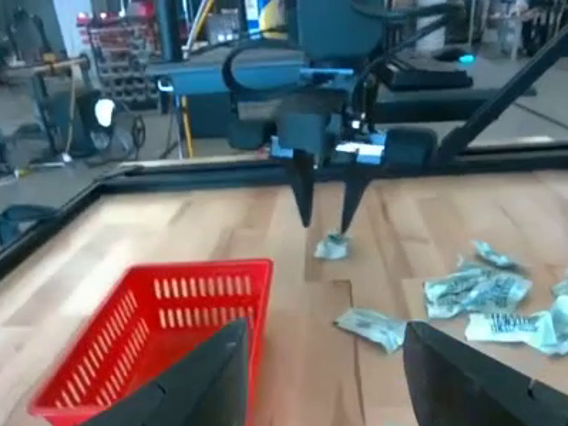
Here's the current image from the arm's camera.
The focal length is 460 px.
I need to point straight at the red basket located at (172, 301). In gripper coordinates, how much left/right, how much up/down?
9.8 cm left; 9.6 cm down

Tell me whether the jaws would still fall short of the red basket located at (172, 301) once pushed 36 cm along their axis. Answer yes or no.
no

